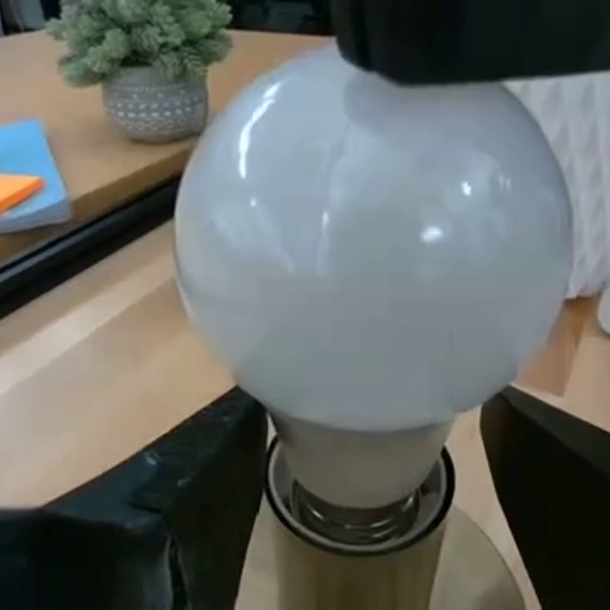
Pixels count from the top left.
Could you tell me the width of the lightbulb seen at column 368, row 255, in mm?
~53 mm
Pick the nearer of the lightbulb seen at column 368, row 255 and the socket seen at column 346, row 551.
the lightbulb
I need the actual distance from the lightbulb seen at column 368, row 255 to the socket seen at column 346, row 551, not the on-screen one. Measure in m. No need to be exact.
~0.07 m
